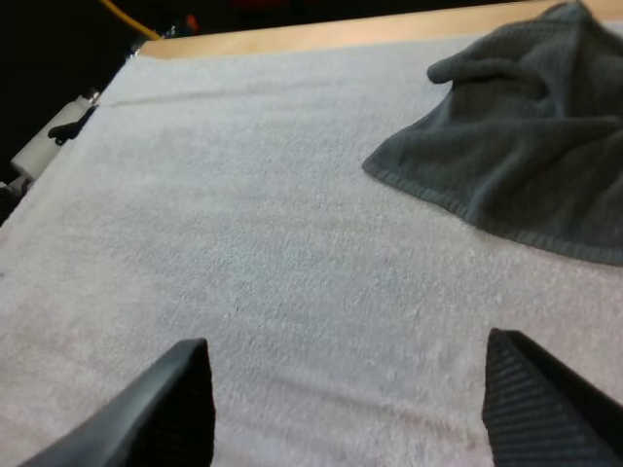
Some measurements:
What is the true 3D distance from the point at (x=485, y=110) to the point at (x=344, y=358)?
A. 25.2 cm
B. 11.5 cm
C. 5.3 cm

A

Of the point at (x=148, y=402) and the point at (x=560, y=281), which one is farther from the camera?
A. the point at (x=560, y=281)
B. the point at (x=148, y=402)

A

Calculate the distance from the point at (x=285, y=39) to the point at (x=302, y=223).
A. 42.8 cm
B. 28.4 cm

B

